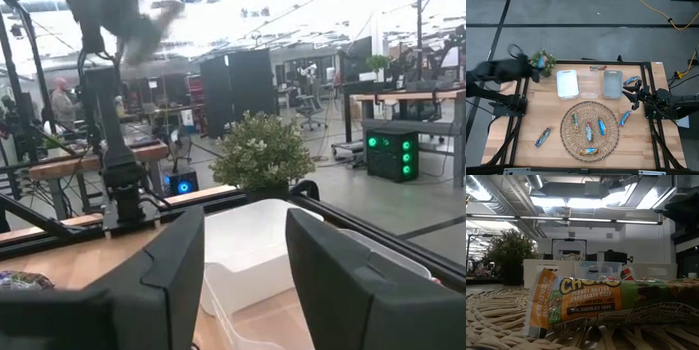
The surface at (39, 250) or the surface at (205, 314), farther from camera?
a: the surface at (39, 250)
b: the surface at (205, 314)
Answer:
a
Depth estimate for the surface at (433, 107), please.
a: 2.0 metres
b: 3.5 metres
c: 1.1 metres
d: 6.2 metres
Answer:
b
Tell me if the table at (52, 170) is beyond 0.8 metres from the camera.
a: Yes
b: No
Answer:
a
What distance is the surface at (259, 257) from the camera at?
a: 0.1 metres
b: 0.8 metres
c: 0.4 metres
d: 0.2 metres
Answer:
c
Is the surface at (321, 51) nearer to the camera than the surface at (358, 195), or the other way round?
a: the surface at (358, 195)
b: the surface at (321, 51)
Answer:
a
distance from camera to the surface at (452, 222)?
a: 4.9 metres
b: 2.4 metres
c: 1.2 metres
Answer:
b
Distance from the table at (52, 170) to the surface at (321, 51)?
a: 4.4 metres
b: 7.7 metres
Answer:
a
